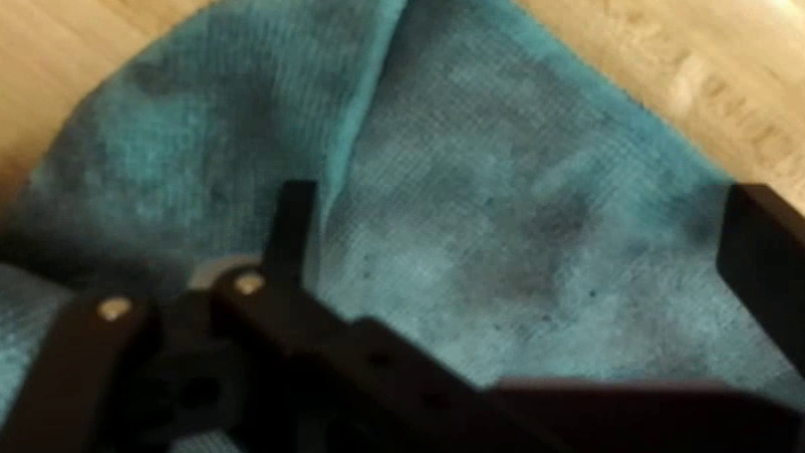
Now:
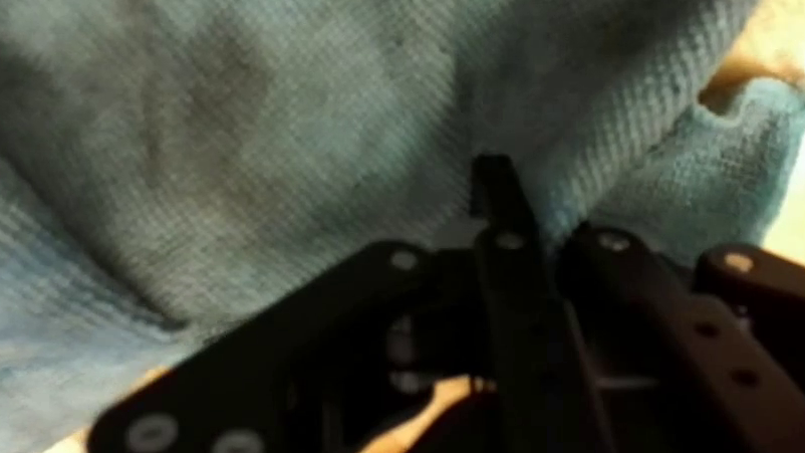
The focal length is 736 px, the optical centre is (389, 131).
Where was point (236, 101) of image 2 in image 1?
out of view
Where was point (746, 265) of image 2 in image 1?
on the gripper
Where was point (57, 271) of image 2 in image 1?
out of view
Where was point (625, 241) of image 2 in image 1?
on the gripper
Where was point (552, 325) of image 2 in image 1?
on the gripper
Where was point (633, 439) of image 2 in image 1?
on the gripper
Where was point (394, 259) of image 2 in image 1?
on the gripper
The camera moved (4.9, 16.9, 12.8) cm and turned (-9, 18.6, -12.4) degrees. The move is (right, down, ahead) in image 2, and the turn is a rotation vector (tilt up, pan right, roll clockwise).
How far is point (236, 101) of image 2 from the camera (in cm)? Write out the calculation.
Match in image 1: out of view, so can't triangulate
Estimated depth: about 15.7 cm
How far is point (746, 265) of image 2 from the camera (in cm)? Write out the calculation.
Match in image 1: it moves with the camera, so can't triangulate
Estimated depth: about 11.7 cm
